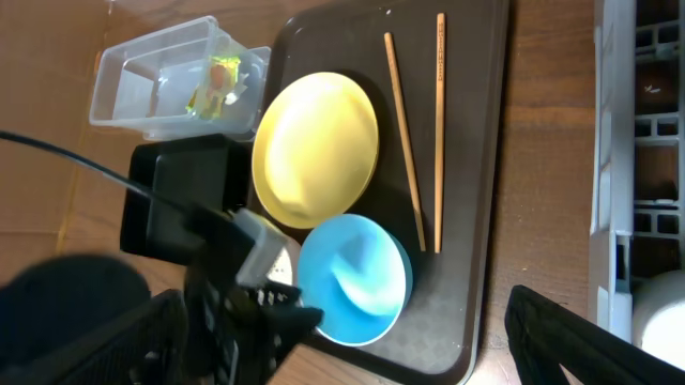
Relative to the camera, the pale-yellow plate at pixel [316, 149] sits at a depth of 16.4 in.
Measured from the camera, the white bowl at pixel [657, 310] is 6.6 in away.
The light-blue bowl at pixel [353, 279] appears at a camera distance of 13.9 in.
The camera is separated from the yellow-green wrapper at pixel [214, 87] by 16.8 in.
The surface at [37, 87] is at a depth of 30.3 in.
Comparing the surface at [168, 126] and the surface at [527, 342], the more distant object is the surface at [168, 126].
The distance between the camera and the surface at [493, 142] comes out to 11.9 in.
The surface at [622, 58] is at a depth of 7.2 in.
